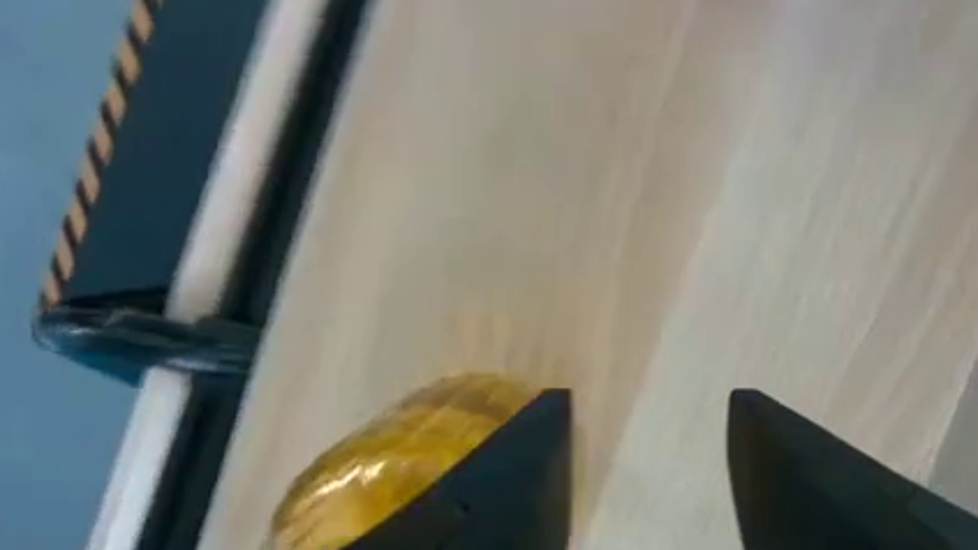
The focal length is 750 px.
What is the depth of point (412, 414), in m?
0.169
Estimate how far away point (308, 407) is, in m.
0.224
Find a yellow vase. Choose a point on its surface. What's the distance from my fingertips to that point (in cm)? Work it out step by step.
Where the fingertips would meet: at (661, 424), depth ≈ 11.0 cm
Yellow vase: at (389, 461), depth ≈ 15.6 cm
Forward = object depth - fingertip depth = 15.6 - 11.0 = 4.6 cm
Right of the fingertips ≈ -5.2 cm
Down from the fingertips ≈ 1.6 cm
Total distance = √(forward² + right² + down²) = √(4.6² + (-5.2)² + 1.6²) = 7.1 cm
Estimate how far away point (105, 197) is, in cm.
114.9
